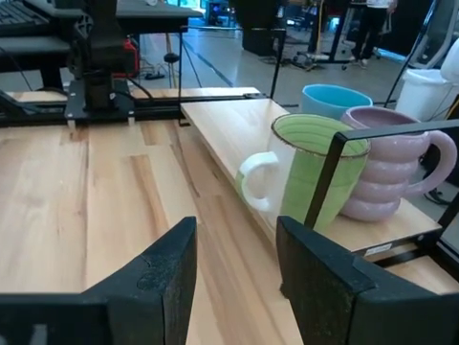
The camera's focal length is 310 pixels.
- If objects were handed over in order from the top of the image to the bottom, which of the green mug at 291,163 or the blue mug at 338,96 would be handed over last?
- The green mug
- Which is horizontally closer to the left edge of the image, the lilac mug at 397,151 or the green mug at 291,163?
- The green mug
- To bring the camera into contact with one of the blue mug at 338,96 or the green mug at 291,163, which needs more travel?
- The blue mug
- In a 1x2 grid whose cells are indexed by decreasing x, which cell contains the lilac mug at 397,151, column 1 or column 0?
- Column 0
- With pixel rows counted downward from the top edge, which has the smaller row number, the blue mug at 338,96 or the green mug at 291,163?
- The blue mug
